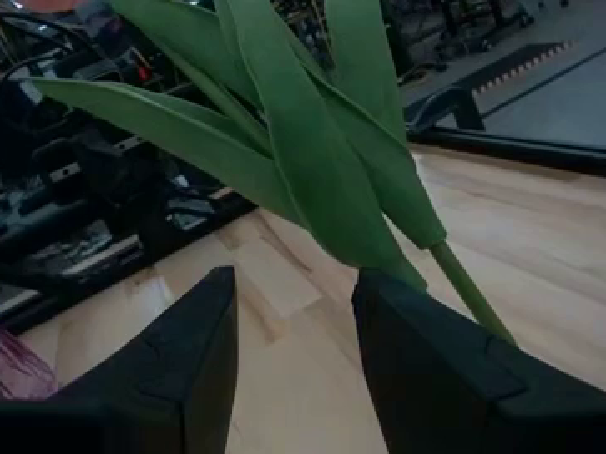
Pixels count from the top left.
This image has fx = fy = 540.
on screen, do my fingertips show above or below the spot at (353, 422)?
above
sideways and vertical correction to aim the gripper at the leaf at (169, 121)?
3.0 cm to the left and 2.6 cm up
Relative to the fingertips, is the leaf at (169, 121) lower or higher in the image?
higher
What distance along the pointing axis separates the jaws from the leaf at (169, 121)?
3.5 cm
